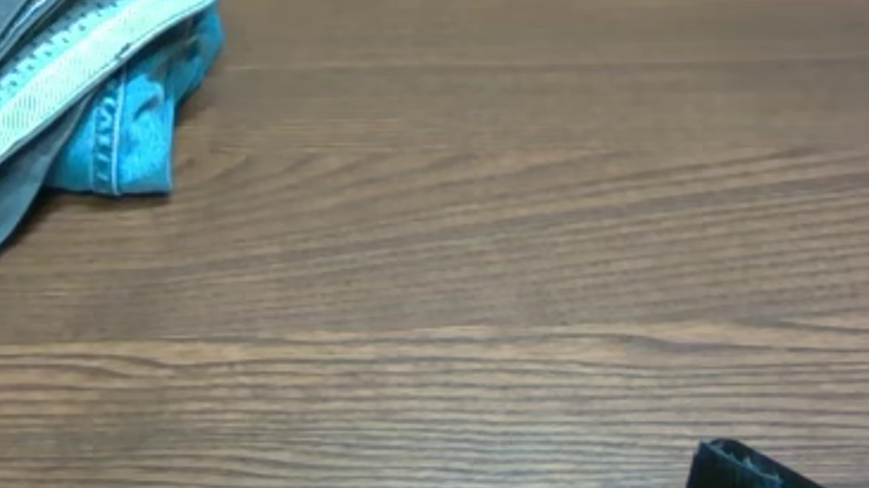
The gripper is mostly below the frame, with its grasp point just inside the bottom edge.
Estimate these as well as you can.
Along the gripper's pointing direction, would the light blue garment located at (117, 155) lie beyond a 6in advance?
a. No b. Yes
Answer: b. Yes
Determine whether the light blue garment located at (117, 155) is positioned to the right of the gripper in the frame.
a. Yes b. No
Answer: b. No
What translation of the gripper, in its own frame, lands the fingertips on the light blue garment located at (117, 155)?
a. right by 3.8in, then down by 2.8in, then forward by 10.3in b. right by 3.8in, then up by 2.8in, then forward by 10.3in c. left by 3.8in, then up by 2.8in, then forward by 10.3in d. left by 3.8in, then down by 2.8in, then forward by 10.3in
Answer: d. left by 3.8in, then down by 2.8in, then forward by 10.3in
